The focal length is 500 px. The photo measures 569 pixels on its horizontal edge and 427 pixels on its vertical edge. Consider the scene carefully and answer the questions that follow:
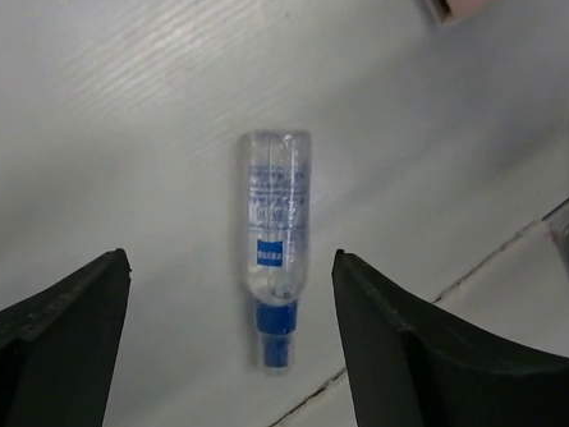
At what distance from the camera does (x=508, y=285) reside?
13.44 inches

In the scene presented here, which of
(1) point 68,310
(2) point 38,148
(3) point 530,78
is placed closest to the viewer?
(1) point 68,310

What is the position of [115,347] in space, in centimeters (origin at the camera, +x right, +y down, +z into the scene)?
(-4.7, 3.7, 13.6)

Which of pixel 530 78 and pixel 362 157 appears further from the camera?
pixel 530 78

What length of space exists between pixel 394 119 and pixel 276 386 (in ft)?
0.562

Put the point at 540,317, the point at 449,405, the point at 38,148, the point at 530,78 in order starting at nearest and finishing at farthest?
the point at 449,405 → the point at 38,148 → the point at 530,78 → the point at 540,317

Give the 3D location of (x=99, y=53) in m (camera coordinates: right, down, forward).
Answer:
(-0.090, -0.077, 0.234)

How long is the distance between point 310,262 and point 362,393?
0.569ft

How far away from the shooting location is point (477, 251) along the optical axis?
1.094 ft

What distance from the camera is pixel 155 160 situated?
25.1 centimetres

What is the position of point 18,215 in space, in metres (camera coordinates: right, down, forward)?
(-0.128, 0.001, 0.232)

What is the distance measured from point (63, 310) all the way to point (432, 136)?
25.7 centimetres

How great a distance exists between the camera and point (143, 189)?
0.251m

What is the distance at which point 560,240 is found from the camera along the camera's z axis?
1.132 feet

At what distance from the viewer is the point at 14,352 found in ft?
0.255

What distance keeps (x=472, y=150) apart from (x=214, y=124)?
16.5 cm

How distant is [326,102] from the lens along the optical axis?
28.0 cm

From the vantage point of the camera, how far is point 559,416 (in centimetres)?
5.0

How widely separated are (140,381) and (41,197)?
4.36 inches

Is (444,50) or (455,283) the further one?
(455,283)

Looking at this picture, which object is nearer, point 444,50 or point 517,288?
point 444,50

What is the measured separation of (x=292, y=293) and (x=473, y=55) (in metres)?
0.183

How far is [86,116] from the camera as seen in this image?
9.31 inches
